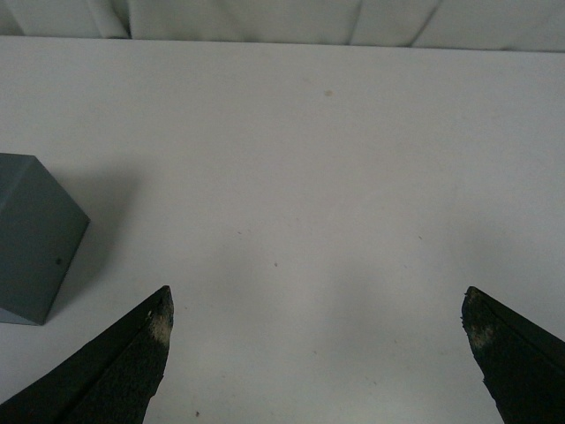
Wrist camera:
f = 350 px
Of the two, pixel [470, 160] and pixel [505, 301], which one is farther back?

Pixel [470, 160]

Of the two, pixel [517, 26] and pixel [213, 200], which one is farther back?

Pixel [517, 26]

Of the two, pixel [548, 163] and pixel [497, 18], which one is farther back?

Pixel [497, 18]

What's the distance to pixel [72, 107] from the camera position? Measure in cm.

37.5 centimeters

